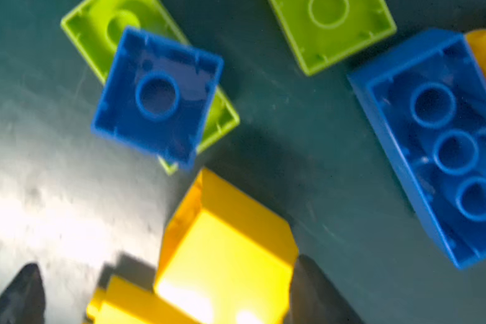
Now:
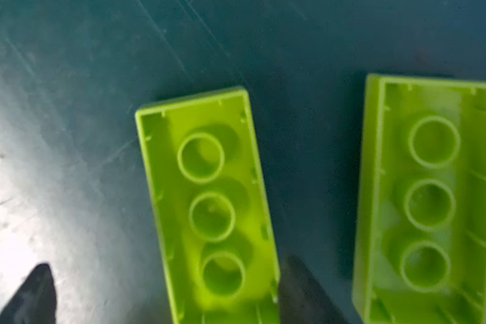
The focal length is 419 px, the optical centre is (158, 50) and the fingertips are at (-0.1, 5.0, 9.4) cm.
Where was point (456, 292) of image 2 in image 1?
[362, 11]
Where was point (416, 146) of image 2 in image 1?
out of view
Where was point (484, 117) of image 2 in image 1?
out of view
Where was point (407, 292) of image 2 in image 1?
[326, 33]
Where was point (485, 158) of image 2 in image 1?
out of view
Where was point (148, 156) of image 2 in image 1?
[84, 49]
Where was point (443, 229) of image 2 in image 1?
out of view
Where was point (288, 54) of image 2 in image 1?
out of view
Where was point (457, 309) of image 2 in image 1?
[371, 23]
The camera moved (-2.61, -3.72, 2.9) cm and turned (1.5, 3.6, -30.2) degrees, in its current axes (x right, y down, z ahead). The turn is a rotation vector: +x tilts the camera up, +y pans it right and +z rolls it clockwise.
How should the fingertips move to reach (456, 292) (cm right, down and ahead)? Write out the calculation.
Same point in image 1: (362, 11)
Lens distortion: small, but non-square pixels can throw off triangulation
Depth ≈ 11.5 cm
Right of the camera ≈ 8.2 cm
Down from the camera ≈ 6.3 cm
Offset = (right, down, depth) - fingertips = (8.2, 6.3, 11.5) - (-0.1, 5.0, 9.4) = (8.3, 1.3, 2.1) cm
Between the fingers? no
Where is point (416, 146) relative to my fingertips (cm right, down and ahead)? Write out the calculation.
Same point in image 1: out of view, so can't triangulate
Depth ≈ 11.5 cm
Right of the camera = (x - centre x) * depth / focal length = (416 - 158) * 11.5 / 419 = 7.1 cm
Down from the camera = (y - centre y) * depth / focal length = (146 - 50) * 11.5 / 419 = 2.6 cm
Offset = (right, down, depth) - fingertips = (7.1, 2.6, 11.5) - (-0.1, 5.0, 9.4) = (7.2, -2.4, 2.1) cm
Between the fingers? no
